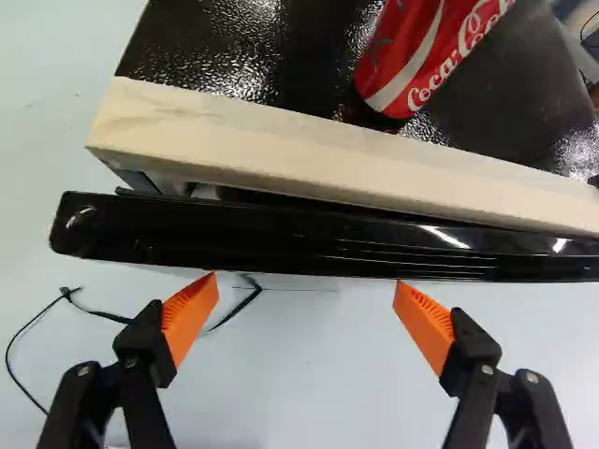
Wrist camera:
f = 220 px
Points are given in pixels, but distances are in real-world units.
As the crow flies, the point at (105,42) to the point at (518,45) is 1487 mm.
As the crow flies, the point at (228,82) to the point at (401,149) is 135 mm.
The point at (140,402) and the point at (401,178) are 186 mm apart.
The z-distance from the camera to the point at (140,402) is 87 mm.
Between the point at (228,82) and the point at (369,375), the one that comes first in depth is the point at (228,82).
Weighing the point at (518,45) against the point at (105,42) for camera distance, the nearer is the point at (518,45).
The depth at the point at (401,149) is 168 mm.
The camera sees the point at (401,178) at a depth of 161 mm.
